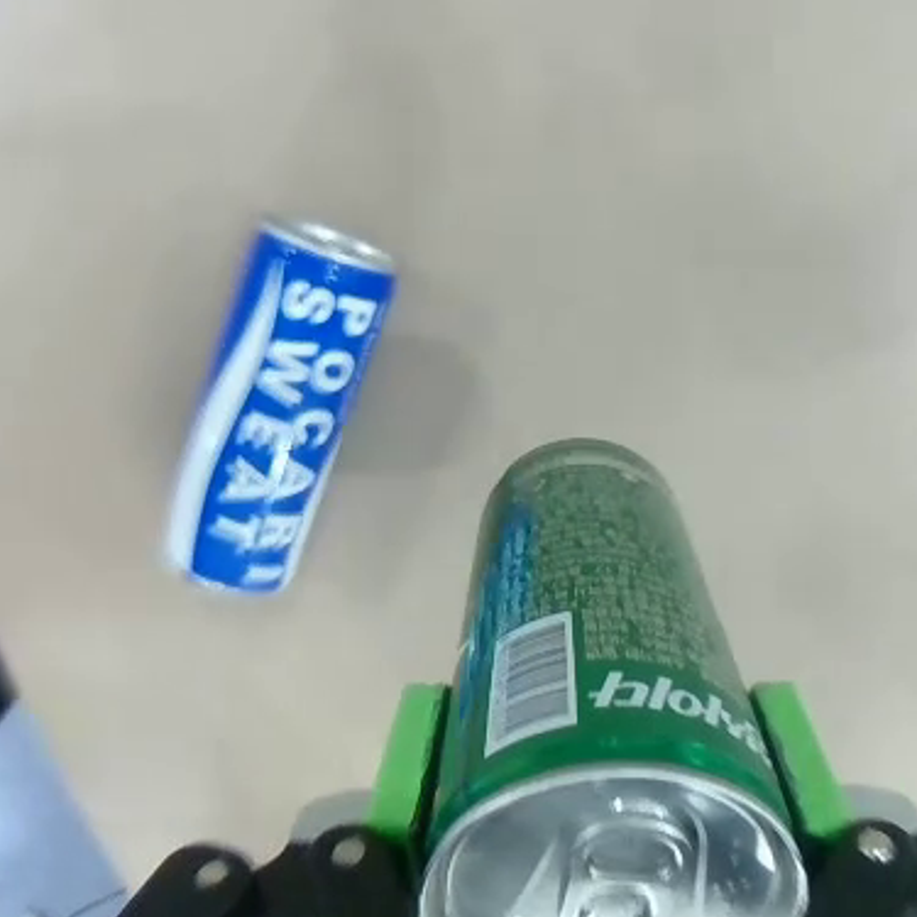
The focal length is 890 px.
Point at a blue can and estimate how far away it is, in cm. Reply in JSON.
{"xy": [306, 319], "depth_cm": 27.8}
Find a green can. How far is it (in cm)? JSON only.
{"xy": [617, 866], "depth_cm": 10.7}
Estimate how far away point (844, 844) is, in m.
0.099
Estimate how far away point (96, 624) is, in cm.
37.4
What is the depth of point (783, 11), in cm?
28.6
